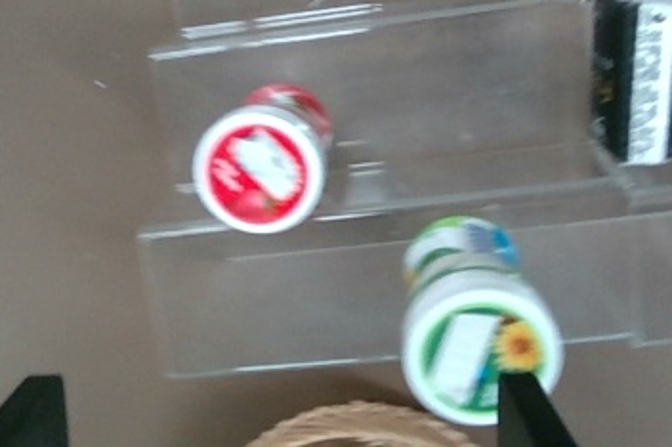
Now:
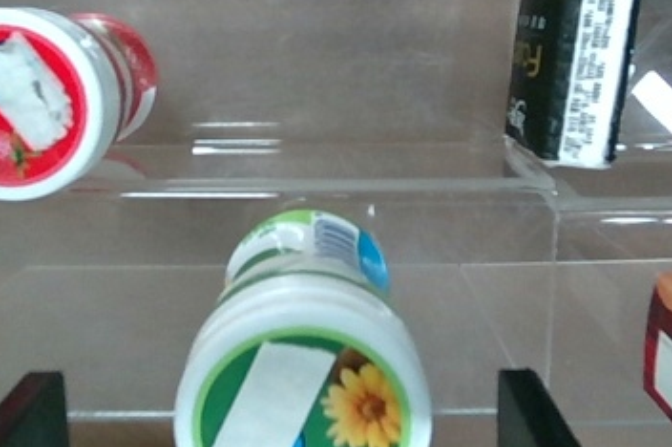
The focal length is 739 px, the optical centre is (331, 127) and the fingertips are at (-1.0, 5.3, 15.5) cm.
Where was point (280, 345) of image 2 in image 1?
[462, 315]
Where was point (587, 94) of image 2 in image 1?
[646, 113]
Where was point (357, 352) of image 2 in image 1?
[509, 315]
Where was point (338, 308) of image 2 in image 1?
[494, 290]
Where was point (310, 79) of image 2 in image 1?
[440, 110]
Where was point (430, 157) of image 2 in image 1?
[536, 159]
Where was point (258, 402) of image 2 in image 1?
[456, 348]
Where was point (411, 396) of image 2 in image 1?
[545, 336]
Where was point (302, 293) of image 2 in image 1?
[471, 283]
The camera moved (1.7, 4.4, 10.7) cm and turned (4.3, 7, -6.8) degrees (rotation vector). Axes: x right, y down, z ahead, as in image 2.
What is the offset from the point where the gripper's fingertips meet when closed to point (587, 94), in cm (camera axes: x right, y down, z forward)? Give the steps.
Same point in image 1: (646, 113)
Lens distortion: small
Without the rotation = (646, 113) rotated by (-4.3, -7, 6.8) degrees = (541, 199)
Shift in y = 199 − 94 = 105 px
Pixels from centre = 199 − 127 = 72 px
Depth = (focal length × move down − pixels from centre × move ahead) ÷ shift = (739 × 4.4 − 72 × 10.7) ÷ 105 = (3251.6 − 770.4) ÷ 105 = 2481.2 ÷ 105 = 23.6 cm
Right of the camera = (x − centre x) × depth ÷ focal length = (587 − 331) × 23.6 ÷ 739 = 8.2 cm
Down from the camera = (y − centre y) × depth ÷ focal length = (94 − 127) × 23.6 ÷ 739 = -1.1 cm
From the fingertips = (right, down, depth) − fingertips = (8.2, -1.1, 23.6) − (-1.0, 5.3, 15.5) = (9.2, -6.4, 8.1) cm
Would the fingertips close on that exact spot? no
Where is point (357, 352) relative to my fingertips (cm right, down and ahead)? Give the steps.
Same point in image 1: (509, 315)
Lens distortion: small, but there's too little parallax to triangulate reliably
Depth by eye ≈ 15.2 cm
Right of the camera = (x − centre x) × depth ÷ focal length = (357 − 331) × 15.2 ÷ 739 = 0.5 cm
Down from the camera = (y − centre y) × depth ÷ focal length = (352 − 127) × 15.2 ÷ 739 = 4.6 cm
From the fingertips = (right, down, depth) − fingertips = (0.5, 4.6, 15.2) − (-1.0, 5.3, 15.5) = (1.5, -0.7, -0.3) cm
Would the fingertips close on that exact spot? yes
